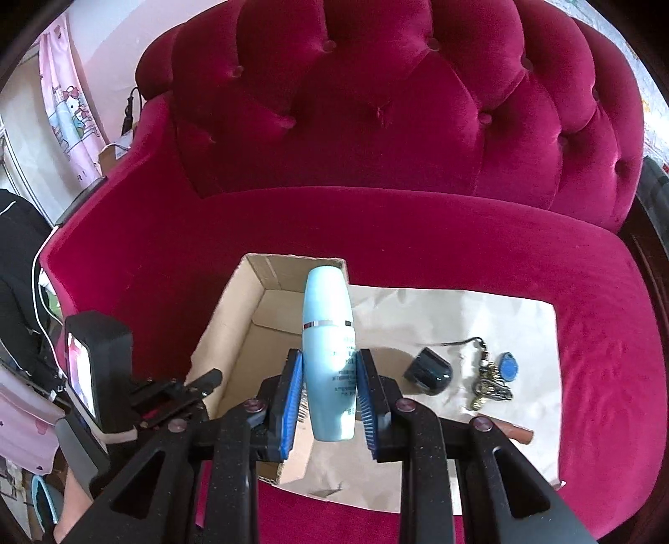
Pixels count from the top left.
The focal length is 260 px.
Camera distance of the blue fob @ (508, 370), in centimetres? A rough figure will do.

Roughly 22 cm

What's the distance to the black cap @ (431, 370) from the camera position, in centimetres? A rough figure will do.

Roughly 21 cm

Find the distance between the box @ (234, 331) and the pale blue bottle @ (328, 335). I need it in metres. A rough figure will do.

Roughly 0.19 m

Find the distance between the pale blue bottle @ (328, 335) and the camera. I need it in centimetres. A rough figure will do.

Roughly 11 cm

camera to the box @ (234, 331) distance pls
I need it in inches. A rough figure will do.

Roughly 10 in

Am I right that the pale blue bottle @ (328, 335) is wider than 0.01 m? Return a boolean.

True

